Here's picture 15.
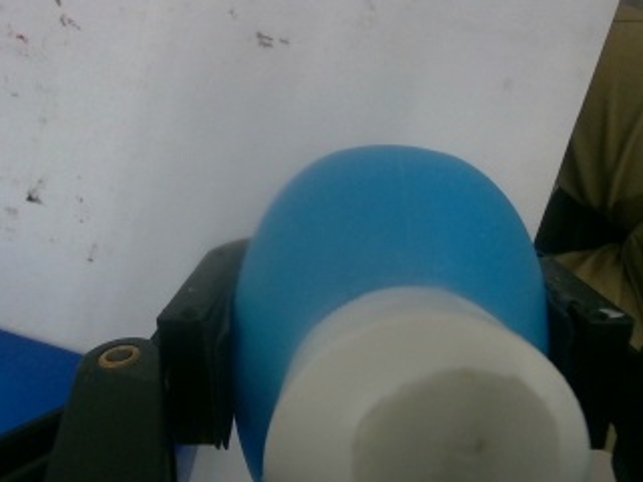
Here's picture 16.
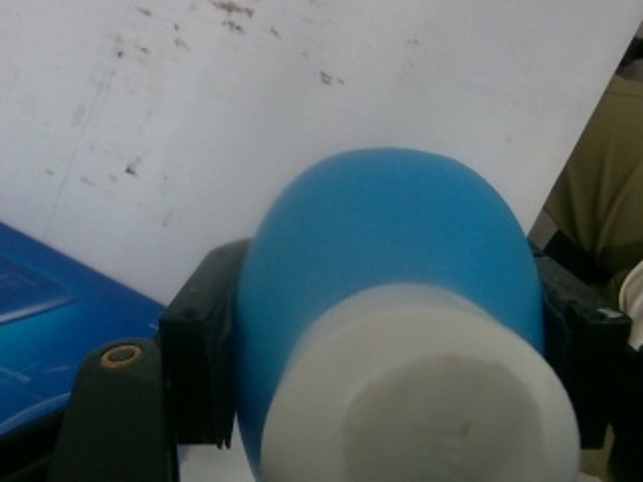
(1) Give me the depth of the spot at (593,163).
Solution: 16in.
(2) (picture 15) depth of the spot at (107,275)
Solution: 9in.
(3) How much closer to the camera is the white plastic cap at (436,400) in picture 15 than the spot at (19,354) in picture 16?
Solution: 5in.
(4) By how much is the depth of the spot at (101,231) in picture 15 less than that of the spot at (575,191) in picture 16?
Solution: 8in.
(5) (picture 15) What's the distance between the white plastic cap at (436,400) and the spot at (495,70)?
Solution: 8in.
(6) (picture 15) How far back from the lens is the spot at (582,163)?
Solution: 15in.
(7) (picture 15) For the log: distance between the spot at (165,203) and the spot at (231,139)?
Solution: 2in.
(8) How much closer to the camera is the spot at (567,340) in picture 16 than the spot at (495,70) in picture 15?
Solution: 6in.
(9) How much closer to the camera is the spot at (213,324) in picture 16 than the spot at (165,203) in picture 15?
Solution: 6in.
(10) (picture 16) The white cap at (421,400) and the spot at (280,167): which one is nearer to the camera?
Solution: The white cap at (421,400).
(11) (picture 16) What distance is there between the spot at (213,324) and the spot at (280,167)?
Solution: 9in.
